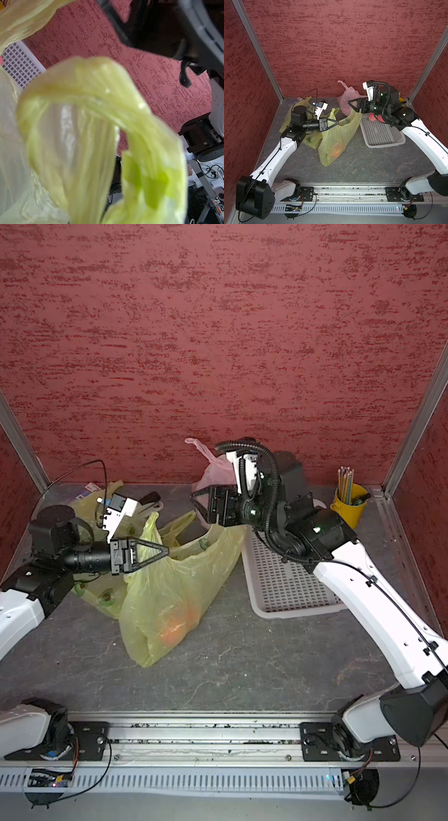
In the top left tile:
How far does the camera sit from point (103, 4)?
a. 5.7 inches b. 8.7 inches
a
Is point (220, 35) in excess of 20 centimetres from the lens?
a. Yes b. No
b
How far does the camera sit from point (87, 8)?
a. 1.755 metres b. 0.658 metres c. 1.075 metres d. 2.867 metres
b
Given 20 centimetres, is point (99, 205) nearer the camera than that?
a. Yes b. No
a
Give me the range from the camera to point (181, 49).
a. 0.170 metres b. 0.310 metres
a
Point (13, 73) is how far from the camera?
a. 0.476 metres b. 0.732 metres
a
